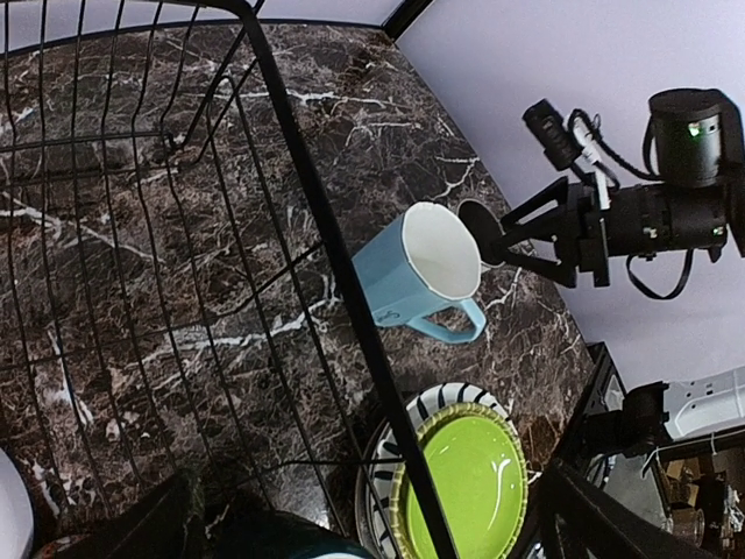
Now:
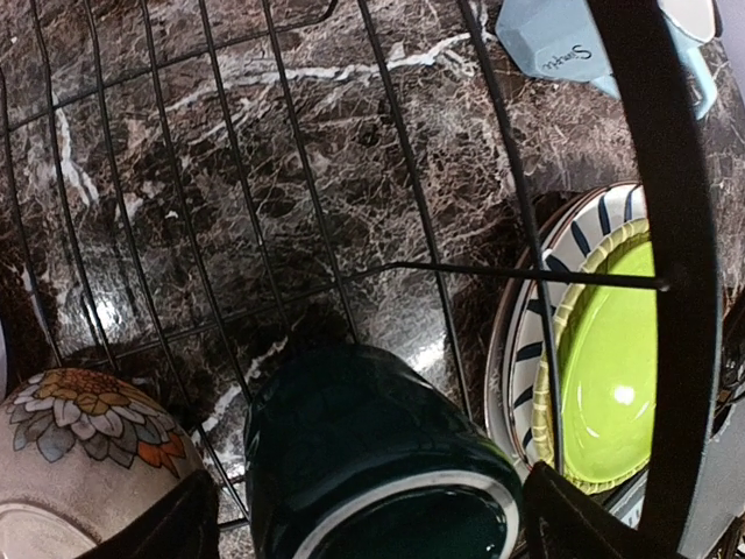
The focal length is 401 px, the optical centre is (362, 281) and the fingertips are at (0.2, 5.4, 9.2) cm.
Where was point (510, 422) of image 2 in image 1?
[380, 549]
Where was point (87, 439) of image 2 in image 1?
out of view
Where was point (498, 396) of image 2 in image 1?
[368, 534]
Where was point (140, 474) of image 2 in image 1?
out of view
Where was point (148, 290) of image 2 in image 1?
[132, 483]
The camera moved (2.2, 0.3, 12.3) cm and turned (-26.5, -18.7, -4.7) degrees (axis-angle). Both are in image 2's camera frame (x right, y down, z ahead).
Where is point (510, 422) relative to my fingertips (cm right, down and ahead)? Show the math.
Same point in image 1: (380, 549)
Lens distortion: too large to triangulate
Depth ≈ 18.8 cm
Right of the camera ≈ 7.6 cm
Down from the camera ≈ 7.3 cm
Offset = (right, down, depth) - fingertips = (7.6, 7.3, 18.8) - (0.2, 5.4, 9.2) = (7.4, 1.9, 9.6) cm
Between the fingers? no
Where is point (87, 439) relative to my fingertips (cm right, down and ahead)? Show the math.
Same point in image 1: out of view, so can't triangulate
Depth ≈ 10.9 cm
Right of the camera ≈ -9.6 cm
Down from the camera ≈ 5.5 cm
Offset = (right, down, depth) - fingertips = (-9.6, 5.5, 10.9) - (0.2, 5.4, 9.2) = (-9.8, 0.1, 1.7) cm
Between the fingers? no
